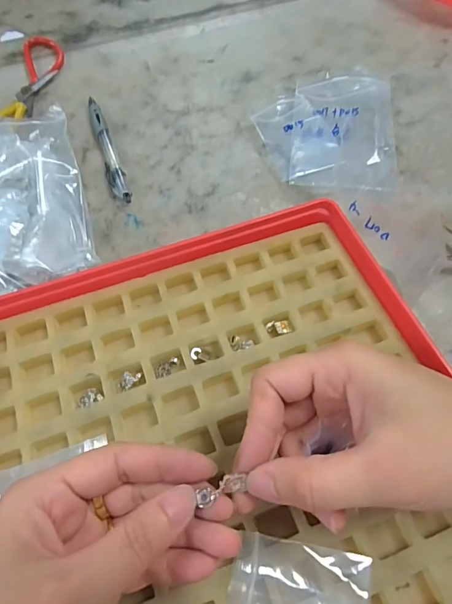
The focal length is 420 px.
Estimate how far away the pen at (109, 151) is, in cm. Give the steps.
Edge pixels: (91, 97), (124, 202)
Physical span parallel to the image plane ≈ 9.7 cm
Apparent span = sqrt((124 - 91)^2 + (202 - 97)^2) = 110 px
Distance from the camera = focal length * physical span / apparent span = 420 * 9.7 / 110 = 37.0 cm
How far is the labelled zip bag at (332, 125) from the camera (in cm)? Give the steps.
Edge pixels: (252, 122), (393, 122)
Physical span parallel to the image plane ≈ 12.8 cm
Apparent span = 393 - 252 = 141 px
Distance from the camera = focal length * physical span / apparent span = 420 * 12.8 / 141 = 38.1 cm
